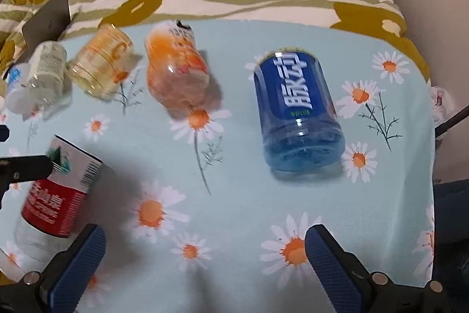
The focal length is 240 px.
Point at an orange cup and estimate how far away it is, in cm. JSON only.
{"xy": [177, 74], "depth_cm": 19.5}
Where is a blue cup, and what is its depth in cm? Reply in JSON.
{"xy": [296, 113], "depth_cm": 15.1}
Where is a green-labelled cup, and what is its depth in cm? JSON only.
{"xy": [46, 70], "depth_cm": 26.3}
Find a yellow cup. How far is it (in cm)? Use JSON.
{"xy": [104, 66], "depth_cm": 25.1}
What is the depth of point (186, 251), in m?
0.20
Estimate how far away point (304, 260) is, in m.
0.17
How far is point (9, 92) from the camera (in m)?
0.27
